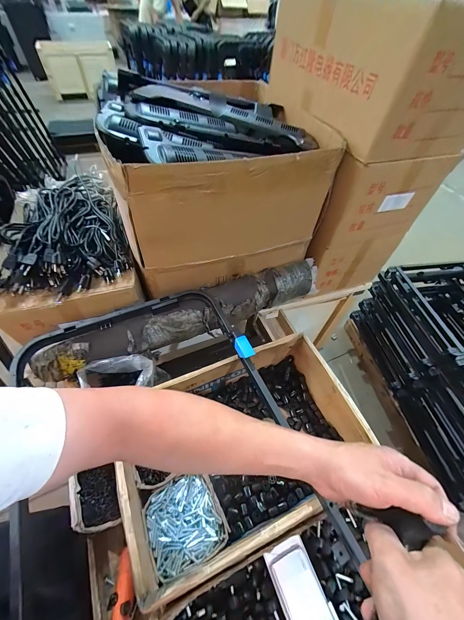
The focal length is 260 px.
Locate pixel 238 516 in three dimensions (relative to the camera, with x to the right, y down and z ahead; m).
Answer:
(0.014, 0.463, 0.577)

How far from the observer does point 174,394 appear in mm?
329

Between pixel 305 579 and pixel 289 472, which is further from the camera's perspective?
pixel 305 579

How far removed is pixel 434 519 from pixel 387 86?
0.72 metres

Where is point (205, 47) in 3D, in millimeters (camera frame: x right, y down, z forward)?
(-195, -1945, 1905)

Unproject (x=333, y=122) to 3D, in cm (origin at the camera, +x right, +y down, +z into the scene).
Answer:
(26.0, -47.8, 65.7)

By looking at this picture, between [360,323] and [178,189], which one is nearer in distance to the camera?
[178,189]

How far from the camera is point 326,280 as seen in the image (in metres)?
0.97

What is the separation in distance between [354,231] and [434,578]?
2.492 feet

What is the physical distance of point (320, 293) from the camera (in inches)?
40.36

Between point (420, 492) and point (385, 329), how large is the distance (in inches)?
51.72

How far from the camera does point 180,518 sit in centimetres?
54.3

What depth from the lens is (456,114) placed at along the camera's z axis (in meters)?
0.57

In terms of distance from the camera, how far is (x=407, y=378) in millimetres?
1284

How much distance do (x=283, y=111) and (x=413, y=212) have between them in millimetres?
515

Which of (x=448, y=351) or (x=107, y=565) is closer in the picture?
(x=107, y=565)

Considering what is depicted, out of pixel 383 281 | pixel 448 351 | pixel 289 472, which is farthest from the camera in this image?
pixel 383 281

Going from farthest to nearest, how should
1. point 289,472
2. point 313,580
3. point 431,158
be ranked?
1. point 431,158
2. point 313,580
3. point 289,472

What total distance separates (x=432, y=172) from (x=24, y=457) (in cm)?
100.1

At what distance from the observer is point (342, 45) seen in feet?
1.83

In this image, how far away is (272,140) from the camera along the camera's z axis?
685 millimetres

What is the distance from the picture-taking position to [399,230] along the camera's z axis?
34.25 inches

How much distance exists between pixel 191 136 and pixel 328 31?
370mm
